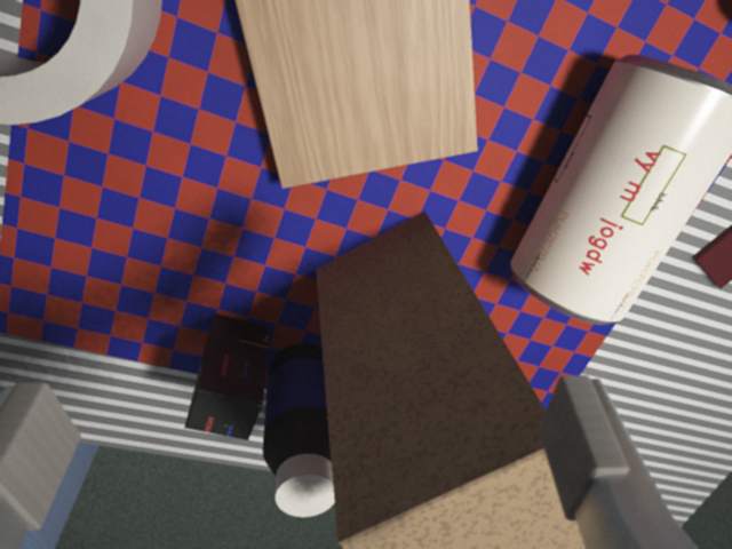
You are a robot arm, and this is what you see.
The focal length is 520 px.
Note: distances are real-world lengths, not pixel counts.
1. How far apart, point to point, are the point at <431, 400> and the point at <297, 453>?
11 centimetres
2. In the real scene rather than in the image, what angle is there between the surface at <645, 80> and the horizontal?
64°
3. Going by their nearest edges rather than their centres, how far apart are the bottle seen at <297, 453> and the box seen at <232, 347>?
1 centimetre
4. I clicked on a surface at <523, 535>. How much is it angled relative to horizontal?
0°
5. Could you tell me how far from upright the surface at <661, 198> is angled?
82°
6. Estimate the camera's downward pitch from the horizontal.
61°
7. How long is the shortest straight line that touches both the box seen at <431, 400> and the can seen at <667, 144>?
3 centimetres
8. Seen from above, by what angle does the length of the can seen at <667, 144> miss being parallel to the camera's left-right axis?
70°
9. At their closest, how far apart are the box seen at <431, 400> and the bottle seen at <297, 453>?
2 centimetres
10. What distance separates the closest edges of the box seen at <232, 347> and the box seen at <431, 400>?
4 centimetres
